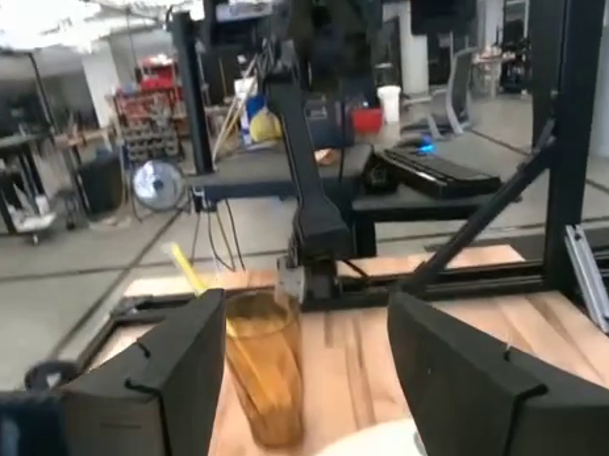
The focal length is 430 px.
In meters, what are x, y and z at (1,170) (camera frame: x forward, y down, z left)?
(3.818, -0.552, 2.873)

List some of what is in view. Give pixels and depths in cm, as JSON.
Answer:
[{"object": "amber tumbler", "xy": [265, 365], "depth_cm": 41.9}]

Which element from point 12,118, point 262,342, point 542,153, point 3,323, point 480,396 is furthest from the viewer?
point 12,118

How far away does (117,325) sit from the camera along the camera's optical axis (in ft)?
2.431

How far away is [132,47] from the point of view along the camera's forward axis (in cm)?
440.6

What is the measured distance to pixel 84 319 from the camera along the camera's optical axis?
254.1 cm

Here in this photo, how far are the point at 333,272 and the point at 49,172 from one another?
171.62 inches

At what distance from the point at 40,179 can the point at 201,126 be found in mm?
3871

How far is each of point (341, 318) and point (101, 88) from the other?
4643 millimetres

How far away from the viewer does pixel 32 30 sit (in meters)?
4.115

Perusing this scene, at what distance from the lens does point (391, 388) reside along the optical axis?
0.539m

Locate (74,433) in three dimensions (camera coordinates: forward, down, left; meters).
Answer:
(0.037, 0.019, 0.021)

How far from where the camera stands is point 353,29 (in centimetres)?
29.0

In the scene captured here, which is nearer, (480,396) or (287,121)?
(480,396)

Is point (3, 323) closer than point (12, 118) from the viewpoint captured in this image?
Yes

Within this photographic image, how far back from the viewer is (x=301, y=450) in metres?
0.463

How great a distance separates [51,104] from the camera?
4193 millimetres

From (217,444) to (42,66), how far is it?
15.742ft
